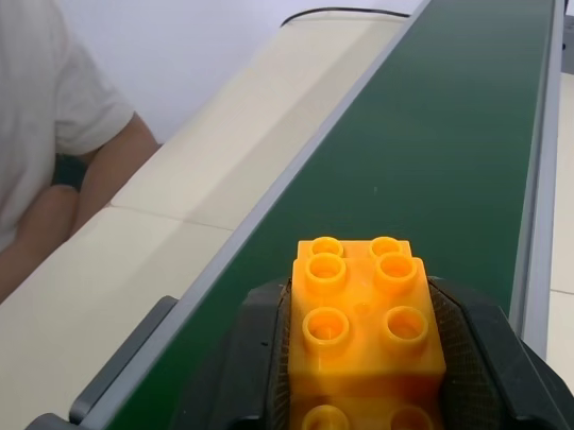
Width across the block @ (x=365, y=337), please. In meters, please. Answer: The true width of the block @ (x=365, y=337) is 0.029 m.
